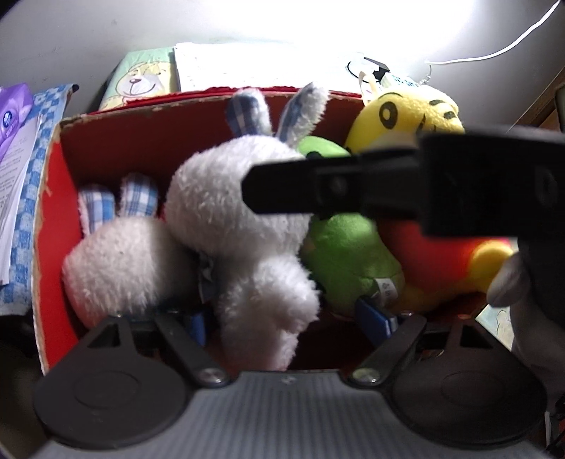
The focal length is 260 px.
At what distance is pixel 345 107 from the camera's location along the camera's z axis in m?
0.196

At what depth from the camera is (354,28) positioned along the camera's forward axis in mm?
468

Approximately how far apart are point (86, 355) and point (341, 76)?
59.8cm

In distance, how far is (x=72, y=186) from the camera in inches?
5.04

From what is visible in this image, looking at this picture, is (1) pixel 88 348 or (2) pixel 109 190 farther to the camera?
(2) pixel 109 190

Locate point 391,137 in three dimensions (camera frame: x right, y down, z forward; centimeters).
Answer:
(6.8, -6.6, 16.2)

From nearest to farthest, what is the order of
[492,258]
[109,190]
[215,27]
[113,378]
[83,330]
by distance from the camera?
[113,378] < [83,330] < [492,258] < [109,190] < [215,27]

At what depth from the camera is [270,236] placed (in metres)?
0.108

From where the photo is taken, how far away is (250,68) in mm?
376

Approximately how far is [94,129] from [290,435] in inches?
7.05

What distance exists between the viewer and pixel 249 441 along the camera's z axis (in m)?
0.039

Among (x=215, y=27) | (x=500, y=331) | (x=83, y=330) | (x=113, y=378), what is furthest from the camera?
(x=215, y=27)

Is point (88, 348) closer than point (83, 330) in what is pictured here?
Yes

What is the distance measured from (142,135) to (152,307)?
0.365 ft

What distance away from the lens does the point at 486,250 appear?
13.5cm

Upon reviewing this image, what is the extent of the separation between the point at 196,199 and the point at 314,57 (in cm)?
57.4

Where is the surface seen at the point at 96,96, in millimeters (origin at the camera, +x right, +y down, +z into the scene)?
(-442, -314, 409)

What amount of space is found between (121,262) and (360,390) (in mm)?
105

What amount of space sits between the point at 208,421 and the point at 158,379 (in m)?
0.020

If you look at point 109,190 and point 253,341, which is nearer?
point 253,341

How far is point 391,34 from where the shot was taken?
49.1 centimetres

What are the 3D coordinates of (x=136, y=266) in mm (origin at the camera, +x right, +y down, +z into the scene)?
(-68, 14, 101)

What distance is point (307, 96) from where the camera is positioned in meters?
0.125
